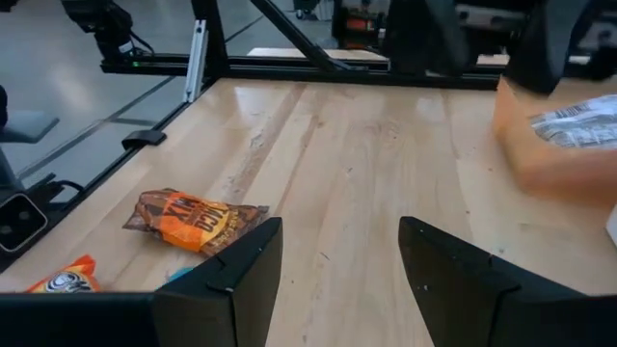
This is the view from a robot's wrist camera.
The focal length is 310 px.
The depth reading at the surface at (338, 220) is 31.6cm.
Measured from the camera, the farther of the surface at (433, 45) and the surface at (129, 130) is the surface at (129, 130).
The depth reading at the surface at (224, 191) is 35.9cm.
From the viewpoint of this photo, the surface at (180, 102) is 54.7cm away.
